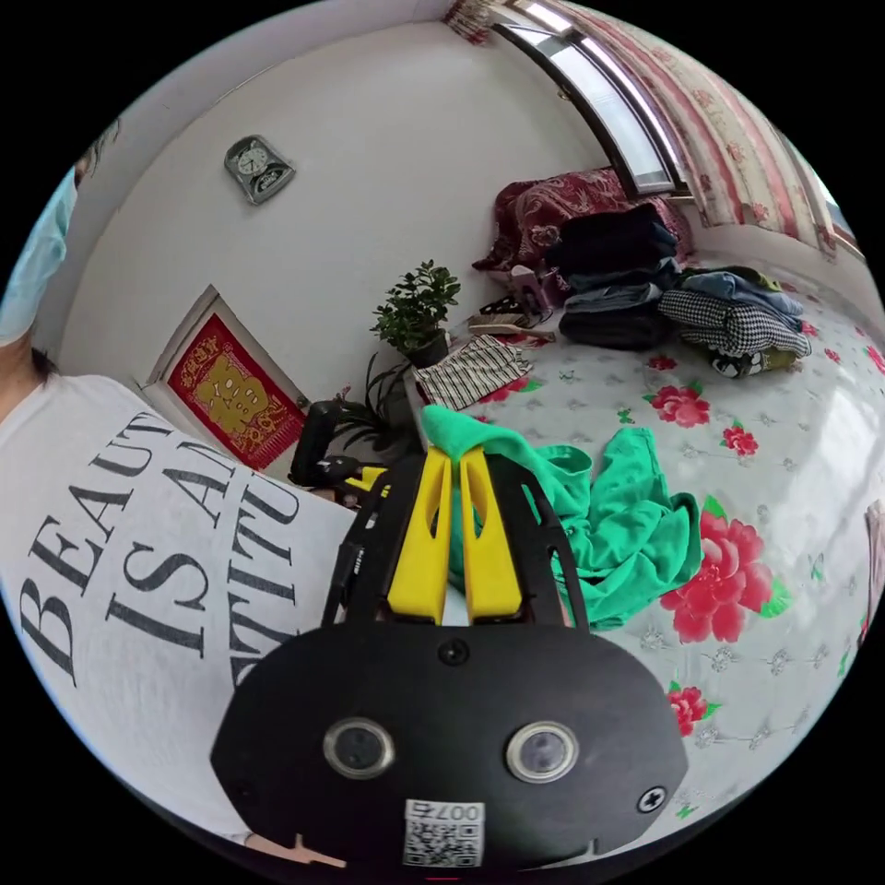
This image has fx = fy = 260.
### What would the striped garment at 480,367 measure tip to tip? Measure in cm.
At its longest, the striped garment at 480,367 measures roughly 34.2 centimeters.

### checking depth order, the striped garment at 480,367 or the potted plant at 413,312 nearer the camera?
In the depth comparison of the striped garment at 480,367 and the potted plant at 413,312, the closer one is the striped garment.

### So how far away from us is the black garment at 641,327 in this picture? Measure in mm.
Measured from the camera, the black garment at 641,327 is 552 millimeters away.

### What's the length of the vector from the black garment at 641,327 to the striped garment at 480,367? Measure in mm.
Straight-line distance, the black garment at 641,327 to the striped garment at 480,367: 519 millimeters.

